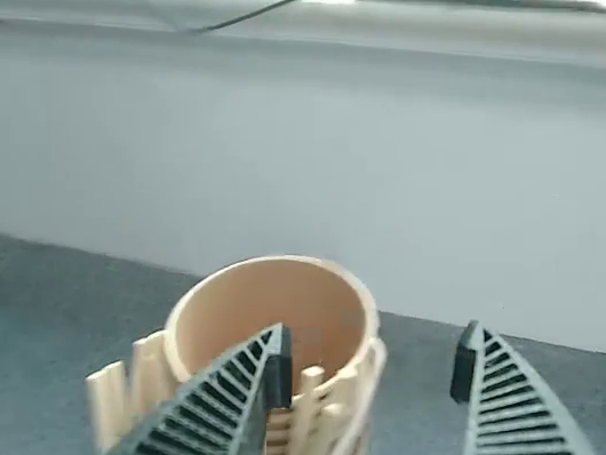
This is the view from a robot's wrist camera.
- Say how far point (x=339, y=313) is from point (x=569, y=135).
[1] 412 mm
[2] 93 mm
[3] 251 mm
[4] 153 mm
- [3]
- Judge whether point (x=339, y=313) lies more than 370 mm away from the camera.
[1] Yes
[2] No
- [2]
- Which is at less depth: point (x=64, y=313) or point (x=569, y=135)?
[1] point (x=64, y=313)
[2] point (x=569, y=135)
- [2]
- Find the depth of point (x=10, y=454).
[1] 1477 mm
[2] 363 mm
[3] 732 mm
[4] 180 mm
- [2]
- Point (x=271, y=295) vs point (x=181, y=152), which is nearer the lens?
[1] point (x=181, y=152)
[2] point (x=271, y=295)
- [2]
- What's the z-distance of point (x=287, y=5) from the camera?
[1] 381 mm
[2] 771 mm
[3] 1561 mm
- [1]
